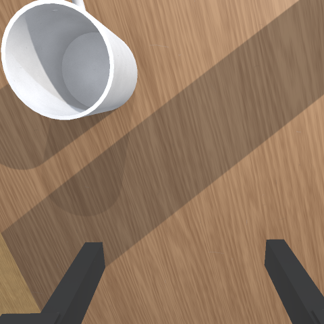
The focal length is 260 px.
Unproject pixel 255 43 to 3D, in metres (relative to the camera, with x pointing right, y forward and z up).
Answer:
(0.097, 0.260, 0.124)

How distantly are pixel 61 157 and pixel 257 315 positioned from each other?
0.336 meters

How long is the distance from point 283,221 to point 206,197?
100 millimetres

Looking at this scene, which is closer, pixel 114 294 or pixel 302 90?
pixel 302 90

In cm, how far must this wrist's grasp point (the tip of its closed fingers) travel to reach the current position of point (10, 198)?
29.1

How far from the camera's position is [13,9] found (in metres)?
0.276

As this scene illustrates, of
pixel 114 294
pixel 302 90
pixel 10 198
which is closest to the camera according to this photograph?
pixel 302 90

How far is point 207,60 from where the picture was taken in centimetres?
26.9

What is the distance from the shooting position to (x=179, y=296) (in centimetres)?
35.1

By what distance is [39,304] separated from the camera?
14.78 inches

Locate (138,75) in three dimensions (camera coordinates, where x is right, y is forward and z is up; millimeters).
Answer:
(-25, 280, 94)

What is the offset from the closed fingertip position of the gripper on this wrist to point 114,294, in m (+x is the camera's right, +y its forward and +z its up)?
(-0.076, 0.237, -0.141)

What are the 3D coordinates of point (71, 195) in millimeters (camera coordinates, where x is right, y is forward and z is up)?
(-111, 326, -41)

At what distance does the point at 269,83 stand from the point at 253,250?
0.677ft

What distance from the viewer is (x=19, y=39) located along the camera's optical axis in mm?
205

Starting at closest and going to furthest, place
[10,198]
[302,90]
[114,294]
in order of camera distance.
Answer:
[302,90] → [10,198] → [114,294]

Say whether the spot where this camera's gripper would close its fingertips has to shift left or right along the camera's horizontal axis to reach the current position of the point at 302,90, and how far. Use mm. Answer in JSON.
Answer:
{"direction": "right", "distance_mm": 142}

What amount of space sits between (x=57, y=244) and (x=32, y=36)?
24.9cm

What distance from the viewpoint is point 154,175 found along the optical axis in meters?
0.308

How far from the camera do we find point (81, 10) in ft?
0.603

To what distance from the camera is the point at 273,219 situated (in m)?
0.309

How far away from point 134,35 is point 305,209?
0.922 feet

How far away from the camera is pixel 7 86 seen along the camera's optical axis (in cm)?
29.8

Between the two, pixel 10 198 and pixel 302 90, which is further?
pixel 10 198

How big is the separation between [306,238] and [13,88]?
349mm
